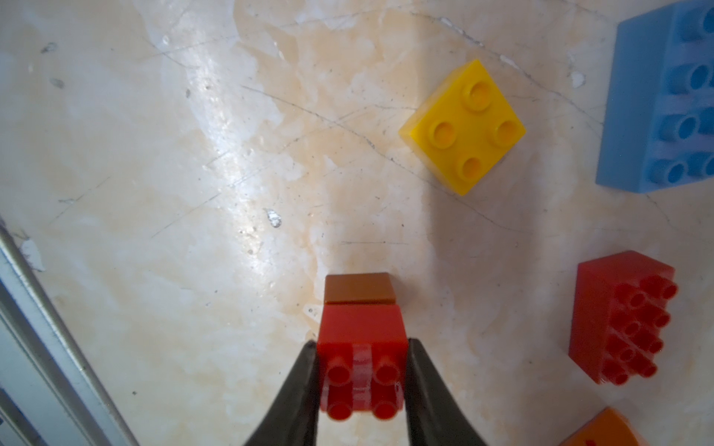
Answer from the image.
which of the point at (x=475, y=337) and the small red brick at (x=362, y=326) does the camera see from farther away the point at (x=475, y=337)
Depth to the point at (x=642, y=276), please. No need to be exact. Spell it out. twelve centimetres
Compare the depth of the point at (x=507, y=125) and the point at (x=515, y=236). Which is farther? the point at (x=515, y=236)
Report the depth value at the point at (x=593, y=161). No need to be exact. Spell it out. twelve centimetres
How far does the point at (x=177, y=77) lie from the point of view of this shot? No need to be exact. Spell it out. nine centimetres
